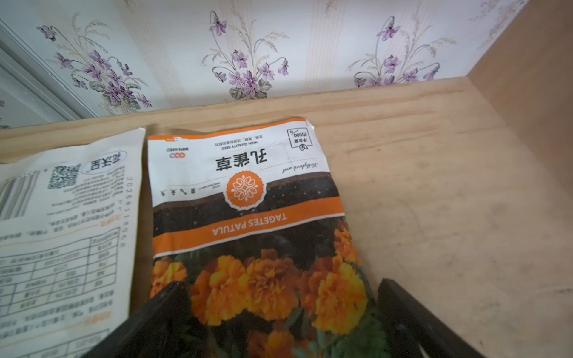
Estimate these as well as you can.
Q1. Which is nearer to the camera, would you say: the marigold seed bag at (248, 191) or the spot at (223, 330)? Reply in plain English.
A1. Between the marigold seed bag at (248, 191) and the spot at (223, 330), the one closer to the camera is the spot at (223, 330).

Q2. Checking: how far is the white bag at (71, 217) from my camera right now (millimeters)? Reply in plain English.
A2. From where the picture was taken, the white bag at (71, 217) is about 110 mm away.

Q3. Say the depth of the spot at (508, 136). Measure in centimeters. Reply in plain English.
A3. Relative to the camera, the spot at (508, 136) sits at a depth of 14.1 cm.

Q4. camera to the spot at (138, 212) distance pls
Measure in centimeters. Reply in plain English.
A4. The spot at (138, 212) is at a depth of 11.0 cm.

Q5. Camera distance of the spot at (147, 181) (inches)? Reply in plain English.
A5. The spot at (147, 181) sits 4.9 in from the camera.

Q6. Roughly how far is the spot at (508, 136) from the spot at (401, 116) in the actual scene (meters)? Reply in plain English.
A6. Straight-line distance, the spot at (508, 136) to the spot at (401, 116): 0.072 m.

